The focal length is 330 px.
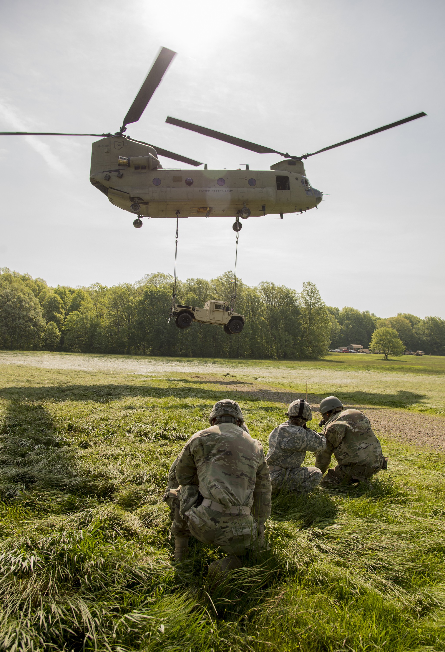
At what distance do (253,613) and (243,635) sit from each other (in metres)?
0.28

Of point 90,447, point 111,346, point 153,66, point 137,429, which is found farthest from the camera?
point 111,346

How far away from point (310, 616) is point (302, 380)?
26054mm

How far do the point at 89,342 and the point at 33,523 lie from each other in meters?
58.1

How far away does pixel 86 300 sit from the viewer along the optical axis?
69375 millimetres

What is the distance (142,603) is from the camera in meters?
2.40

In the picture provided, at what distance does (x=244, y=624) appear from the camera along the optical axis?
2.40 m

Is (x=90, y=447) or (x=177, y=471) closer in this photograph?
(x=177, y=471)

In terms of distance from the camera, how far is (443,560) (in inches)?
127

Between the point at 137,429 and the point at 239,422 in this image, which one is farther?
the point at 137,429

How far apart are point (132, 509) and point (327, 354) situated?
69.2 m

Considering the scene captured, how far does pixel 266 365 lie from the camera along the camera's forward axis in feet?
129

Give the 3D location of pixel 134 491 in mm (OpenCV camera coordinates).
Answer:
(-1162, 2176, 4344)

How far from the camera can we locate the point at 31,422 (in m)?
7.64

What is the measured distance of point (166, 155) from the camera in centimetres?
1814

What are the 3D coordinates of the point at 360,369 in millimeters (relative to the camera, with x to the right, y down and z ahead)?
(16135, 5108, 38531)

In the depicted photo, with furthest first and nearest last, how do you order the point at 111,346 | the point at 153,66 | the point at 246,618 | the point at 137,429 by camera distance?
1. the point at 111,346
2. the point at 153,66
3. the point at 137,429
4. the point at 246,618

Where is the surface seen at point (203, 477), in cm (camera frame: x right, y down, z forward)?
(-17, 142, 309)

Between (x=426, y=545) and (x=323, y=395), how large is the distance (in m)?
16.4

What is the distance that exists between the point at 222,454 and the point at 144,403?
862 cm

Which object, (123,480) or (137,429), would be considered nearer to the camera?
(123,480)

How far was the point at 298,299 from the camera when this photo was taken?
62625 mm

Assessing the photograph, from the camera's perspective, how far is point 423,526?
3.78 meters
